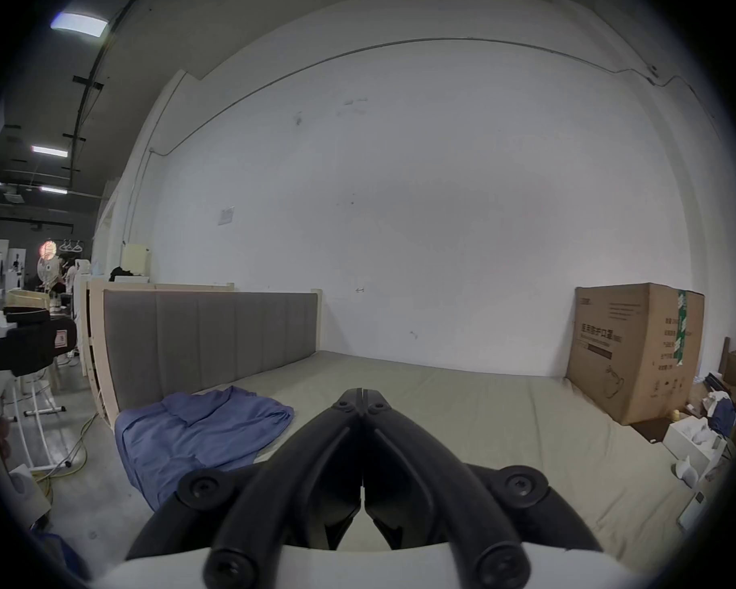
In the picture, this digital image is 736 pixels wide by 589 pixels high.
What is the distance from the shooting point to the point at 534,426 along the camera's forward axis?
20.51 inches

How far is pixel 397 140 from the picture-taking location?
126.9 centimetres

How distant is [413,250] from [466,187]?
0.49 metres

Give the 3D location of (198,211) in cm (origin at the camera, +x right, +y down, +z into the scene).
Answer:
(-184.6, -92.2, 195.8)

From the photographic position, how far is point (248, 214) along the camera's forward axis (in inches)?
66.04

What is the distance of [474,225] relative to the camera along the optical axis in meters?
1.13

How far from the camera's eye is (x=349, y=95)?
1387 millimetres

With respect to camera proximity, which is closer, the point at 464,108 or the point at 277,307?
the point at 277,307

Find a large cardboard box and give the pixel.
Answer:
(630, 350)

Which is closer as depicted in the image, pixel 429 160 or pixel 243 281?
pixel 429 160

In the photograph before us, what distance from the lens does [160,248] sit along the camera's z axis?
92.49 inches

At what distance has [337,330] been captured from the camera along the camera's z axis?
1.40m

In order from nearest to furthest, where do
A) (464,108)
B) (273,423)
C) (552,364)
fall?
(273,423) → (552,364) → (464,108)

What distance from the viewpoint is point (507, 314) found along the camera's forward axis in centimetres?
107.3

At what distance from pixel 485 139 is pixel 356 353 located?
1554 millimetres

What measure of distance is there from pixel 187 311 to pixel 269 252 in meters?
1.07

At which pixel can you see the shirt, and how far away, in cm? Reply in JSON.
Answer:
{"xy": [196, 430], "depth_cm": 39.8}

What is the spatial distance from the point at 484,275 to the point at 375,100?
58.11 inches

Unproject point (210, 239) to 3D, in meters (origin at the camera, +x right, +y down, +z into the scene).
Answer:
(-1.542, -0.542, 1.861)
